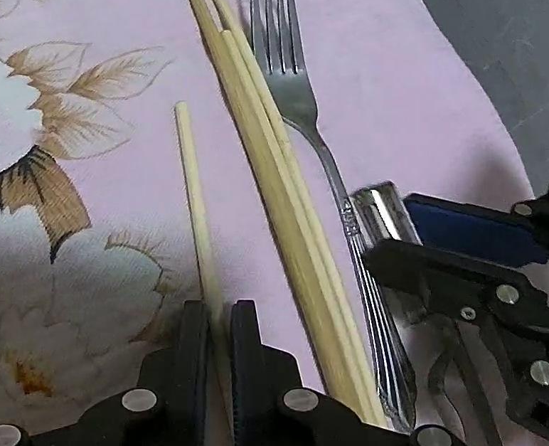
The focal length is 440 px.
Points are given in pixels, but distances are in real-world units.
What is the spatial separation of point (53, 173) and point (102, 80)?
0.124 ft

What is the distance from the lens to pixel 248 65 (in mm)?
153

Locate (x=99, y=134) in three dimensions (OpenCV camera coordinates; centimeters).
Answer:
(-5.3, -2.7, 12.5)

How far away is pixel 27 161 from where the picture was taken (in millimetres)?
110

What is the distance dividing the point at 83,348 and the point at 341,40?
0.536 feet

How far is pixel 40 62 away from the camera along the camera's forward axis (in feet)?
0.40

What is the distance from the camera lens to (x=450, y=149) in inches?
7.48

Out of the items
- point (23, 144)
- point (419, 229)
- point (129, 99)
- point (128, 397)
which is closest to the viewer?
point (128, 397)

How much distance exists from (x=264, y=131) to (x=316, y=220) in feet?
0.12

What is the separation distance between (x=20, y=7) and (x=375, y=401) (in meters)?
0.18

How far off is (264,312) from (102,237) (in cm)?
5.3

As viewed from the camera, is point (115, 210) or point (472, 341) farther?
point (472, 341)

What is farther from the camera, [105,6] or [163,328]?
[105,6]

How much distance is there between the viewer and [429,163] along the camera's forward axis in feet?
0.59

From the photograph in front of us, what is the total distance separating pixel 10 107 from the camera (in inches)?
4.40

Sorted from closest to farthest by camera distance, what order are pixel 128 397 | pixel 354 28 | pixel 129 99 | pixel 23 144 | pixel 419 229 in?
pixel 128 397, pixel 23 144, pixel 129 99, pixel 419 229, pixel 354 28

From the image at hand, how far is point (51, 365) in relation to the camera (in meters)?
0.10

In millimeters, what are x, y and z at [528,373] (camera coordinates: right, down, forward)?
(66, 38, 93)

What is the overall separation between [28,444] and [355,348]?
0.10 metres

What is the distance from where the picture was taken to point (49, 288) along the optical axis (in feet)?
0.34

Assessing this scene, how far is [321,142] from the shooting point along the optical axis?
0.16m

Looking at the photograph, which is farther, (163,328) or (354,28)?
(354,28)

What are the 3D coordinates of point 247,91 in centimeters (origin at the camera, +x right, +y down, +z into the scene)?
(-0.9, -4.6, 15.0)
